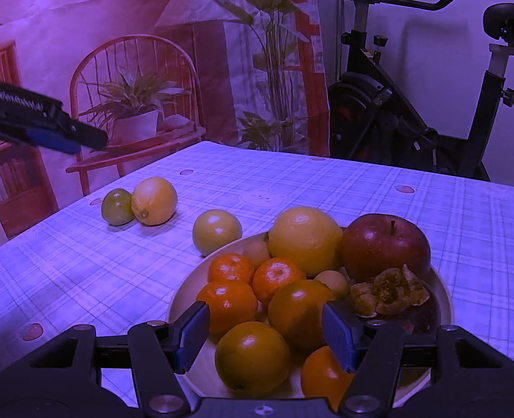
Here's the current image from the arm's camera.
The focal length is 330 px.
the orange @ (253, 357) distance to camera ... 139 millimetres
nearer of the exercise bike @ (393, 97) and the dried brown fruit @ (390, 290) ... the dried brown fruit
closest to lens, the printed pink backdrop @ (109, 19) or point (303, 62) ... the printed pink backdrop @ (109, 19)
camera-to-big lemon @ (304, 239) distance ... 246 millimetres
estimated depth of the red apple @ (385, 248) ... 205 millimetres
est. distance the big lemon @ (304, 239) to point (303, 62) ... 1058 millimetres
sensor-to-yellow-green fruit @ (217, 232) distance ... 298 millimetres
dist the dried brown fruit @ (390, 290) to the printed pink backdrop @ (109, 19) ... 988 millimetres
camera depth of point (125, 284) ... 285 millimetres
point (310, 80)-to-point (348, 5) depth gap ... 212 millimetres
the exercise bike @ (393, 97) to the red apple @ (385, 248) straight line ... 1062 millimetres
